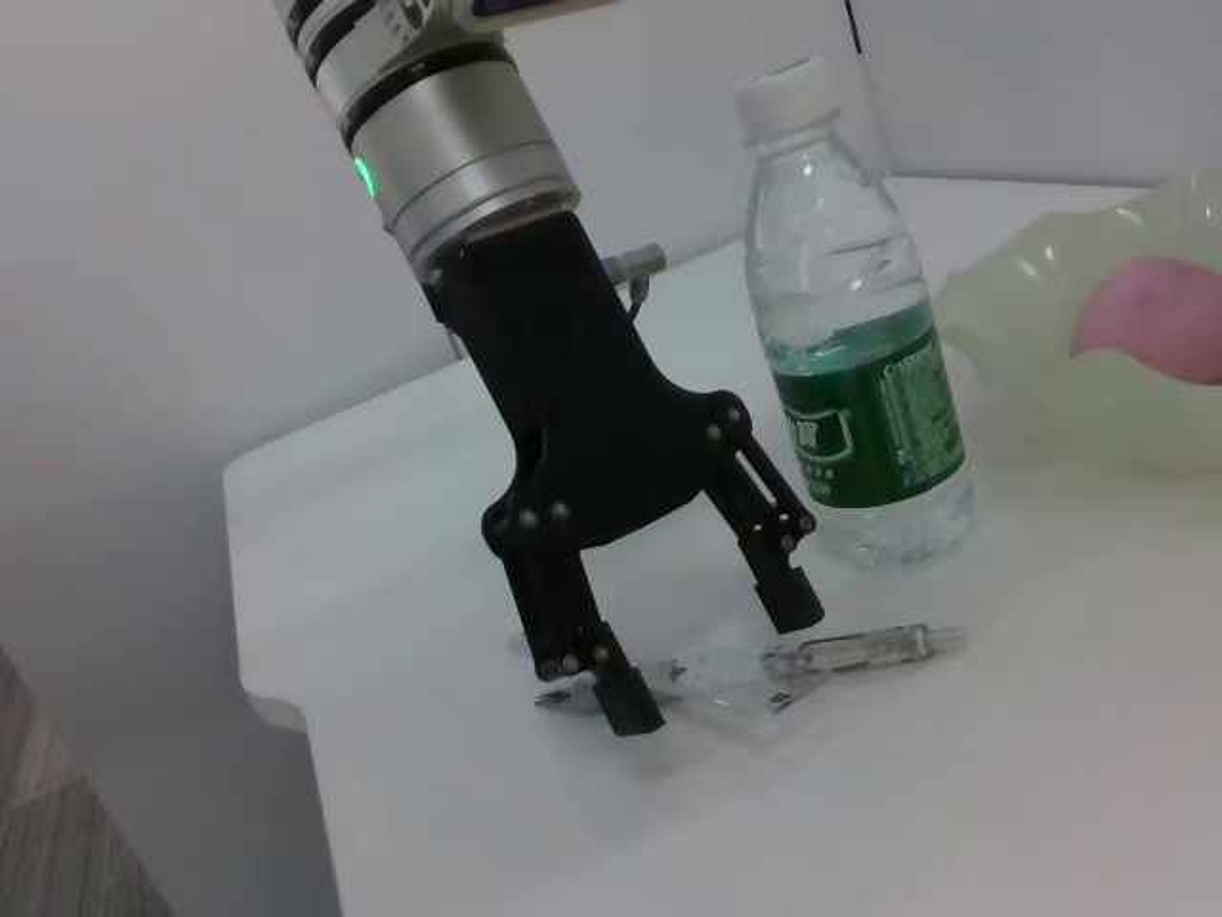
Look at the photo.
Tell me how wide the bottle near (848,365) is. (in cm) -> 5.9 centimeters.
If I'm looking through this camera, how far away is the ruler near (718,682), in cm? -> 38.7 centimeters.
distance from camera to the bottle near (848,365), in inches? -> 15.4 inches.
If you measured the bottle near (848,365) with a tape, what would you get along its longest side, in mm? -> 177 millimeters.
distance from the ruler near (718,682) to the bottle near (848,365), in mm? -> 115 millimeters.
